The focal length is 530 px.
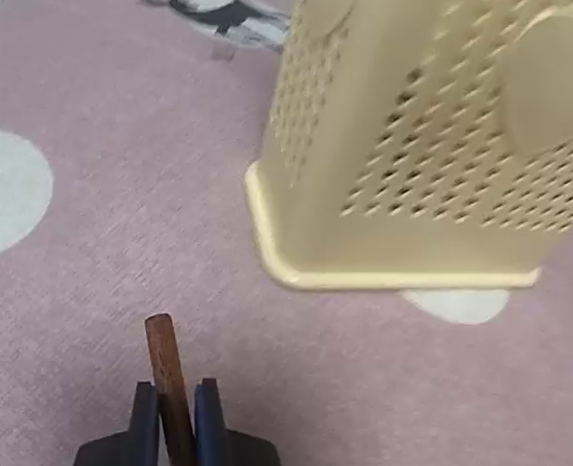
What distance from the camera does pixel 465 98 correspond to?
0.424 feet

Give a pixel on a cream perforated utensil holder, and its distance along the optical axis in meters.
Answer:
(477, 63), 0.119 meters

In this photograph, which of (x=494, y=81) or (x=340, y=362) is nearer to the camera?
(x=494, y=81)

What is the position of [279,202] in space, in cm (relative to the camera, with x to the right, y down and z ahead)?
(-0.2, -1.0, 17.9)

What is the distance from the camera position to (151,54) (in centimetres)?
25.9

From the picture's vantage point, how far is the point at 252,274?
0.594ft

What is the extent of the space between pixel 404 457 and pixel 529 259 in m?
0.103

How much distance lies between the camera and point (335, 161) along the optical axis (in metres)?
0.144

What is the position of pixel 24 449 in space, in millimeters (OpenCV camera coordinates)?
(-68, 58, 119)

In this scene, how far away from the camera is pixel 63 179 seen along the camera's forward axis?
0.186m

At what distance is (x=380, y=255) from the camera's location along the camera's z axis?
181 millimetres

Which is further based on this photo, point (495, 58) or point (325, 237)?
point (325, 237)

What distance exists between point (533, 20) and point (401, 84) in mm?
39

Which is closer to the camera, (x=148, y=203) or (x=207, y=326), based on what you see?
(x=207, y=326)

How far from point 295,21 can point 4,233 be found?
0.121 metres

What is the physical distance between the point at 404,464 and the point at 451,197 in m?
0.084

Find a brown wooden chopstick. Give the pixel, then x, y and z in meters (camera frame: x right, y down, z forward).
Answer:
(167, 372), at (-0.027, 0.033, 0.119)

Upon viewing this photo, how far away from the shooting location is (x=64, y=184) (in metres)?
0.185

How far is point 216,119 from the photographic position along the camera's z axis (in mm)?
234
